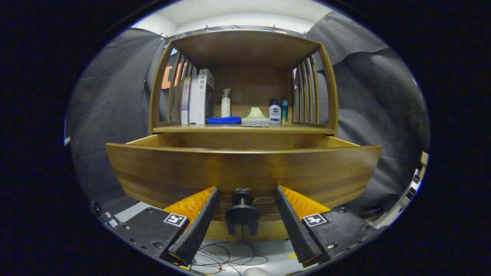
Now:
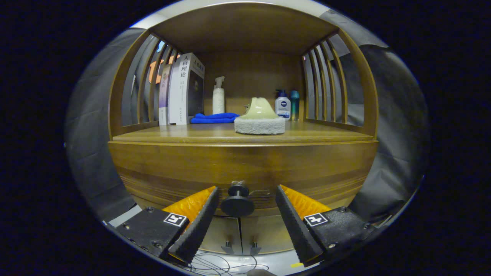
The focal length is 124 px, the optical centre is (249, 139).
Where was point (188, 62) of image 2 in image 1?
[205, 77]
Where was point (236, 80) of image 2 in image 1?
[239, 91]
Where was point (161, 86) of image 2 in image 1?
[183, 94]
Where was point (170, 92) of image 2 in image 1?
[191, 99]
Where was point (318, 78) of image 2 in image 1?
[302, 89]
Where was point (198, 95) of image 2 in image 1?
[210, 102]
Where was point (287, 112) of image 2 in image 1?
[278, 117]
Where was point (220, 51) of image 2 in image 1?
[226, 66]
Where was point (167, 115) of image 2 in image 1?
[188, 116]
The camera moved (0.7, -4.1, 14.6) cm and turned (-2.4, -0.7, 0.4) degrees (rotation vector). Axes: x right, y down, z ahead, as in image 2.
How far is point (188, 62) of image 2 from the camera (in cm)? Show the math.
Same point in image 1: (205, 77)
Lens distortion: too large to triangulate
Depth by eye ≈ 26.4 cm
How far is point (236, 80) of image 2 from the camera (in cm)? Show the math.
Same point in image 1: (239, 91)
Lens distortion: too large to triangulate
Depth by eye ≈ 44.3 cm
